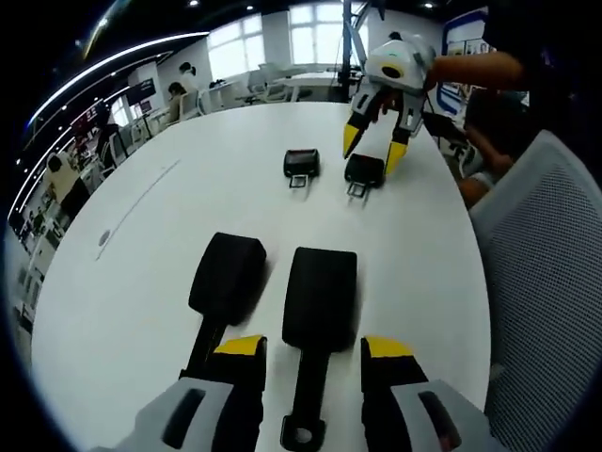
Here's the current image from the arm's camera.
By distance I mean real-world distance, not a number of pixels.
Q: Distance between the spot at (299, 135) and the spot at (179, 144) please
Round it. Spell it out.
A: thirty-eight centimetres
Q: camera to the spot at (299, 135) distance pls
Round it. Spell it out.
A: thirty-seven centimetres
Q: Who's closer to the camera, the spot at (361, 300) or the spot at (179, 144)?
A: the spot at (361, 300)
